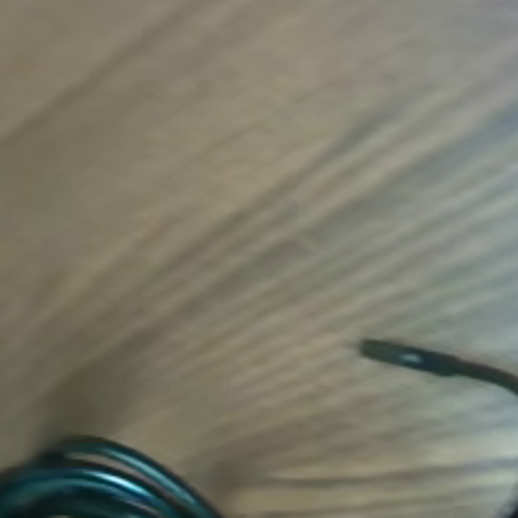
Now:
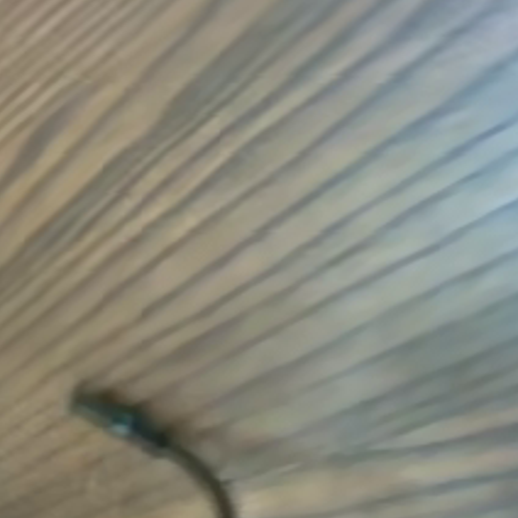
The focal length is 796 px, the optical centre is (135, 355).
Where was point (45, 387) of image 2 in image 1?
[326, 334]
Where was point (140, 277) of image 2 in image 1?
[445, 247]
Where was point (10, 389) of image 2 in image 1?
[289, 335]
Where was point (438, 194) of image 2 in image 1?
out of view
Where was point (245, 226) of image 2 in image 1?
out of view
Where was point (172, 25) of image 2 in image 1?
out of view
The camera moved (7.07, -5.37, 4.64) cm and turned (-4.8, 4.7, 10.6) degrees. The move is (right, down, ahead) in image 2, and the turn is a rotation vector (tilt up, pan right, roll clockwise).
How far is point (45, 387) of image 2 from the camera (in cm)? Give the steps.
In image 1: (326, 334)
Lens distortion: small
With the camera's turn undone = (326, 334) rotated by (4.8, -4.7, -10.6) degrees = (246, 240)
Parallax in x = 246 - 45 = 201 px
Pixels from centre = 246 - 135 = 111 px
Depth = (focal length * move right - pixels from centre * move ahead) / parallax = (796 * 7.07 - 111 * 4.64) / 201 = (5627.72 - 515.04) / 201 = 5112.68 / 201 = 25.4 cm
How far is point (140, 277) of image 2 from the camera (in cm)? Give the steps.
In image 1: (445, 247)
Lens distortion: small
With the camera's turn undone = (445, 247) rotated by (4.8, -4.7, -10.6) degrees = (346, 133)
Parallax in x = 346 - 140 = 206 px
Pixels from centre = 346 - 135 = 211 px
Depth = (focal length * move right - pixels from centre * move ahead) / parallax = (796 * 7.07 - 211 * 4.64) / 206 = (5627.72 - 979.04) / 206 = 4648.68 / 206 = 22.6 cm
